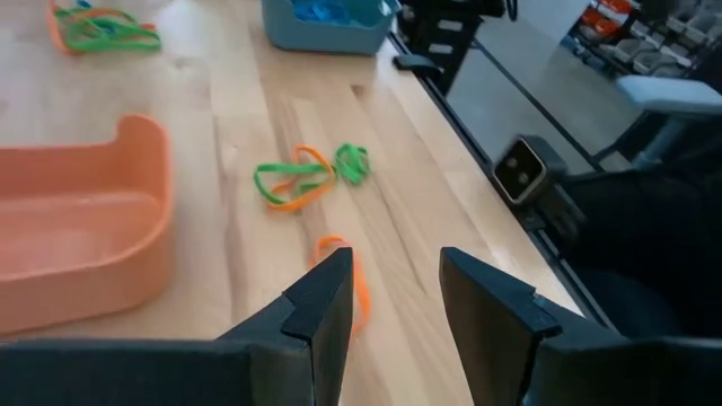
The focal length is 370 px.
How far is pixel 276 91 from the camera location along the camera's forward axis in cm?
35.3

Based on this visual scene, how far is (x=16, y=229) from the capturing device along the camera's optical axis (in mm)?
203

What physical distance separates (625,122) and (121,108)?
118.38 inches

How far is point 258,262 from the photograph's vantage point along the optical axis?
22.7cm

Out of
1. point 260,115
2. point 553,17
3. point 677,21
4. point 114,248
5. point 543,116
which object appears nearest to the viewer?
point 114,248

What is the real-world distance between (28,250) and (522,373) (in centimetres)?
24.9

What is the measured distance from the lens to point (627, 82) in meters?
0.79

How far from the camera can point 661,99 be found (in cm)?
76.3

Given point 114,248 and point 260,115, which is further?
point 260,115

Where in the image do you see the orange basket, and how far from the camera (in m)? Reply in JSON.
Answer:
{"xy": [79, 227], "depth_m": 0.213}

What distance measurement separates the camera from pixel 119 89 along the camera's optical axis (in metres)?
0.30

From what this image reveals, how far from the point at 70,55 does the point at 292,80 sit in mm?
194

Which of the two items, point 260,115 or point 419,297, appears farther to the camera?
point 260,115

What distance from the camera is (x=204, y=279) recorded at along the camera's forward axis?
212 millimetres

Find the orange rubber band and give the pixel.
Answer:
(362, 300)

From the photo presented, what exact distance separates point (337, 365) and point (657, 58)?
353.4 centimetres

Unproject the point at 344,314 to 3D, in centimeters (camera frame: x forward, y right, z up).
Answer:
(8.8, -0.5, -2.6)

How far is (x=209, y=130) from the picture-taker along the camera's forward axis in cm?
29.6

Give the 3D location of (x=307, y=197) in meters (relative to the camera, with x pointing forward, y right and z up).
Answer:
(0.264, -0.041, 0.006)
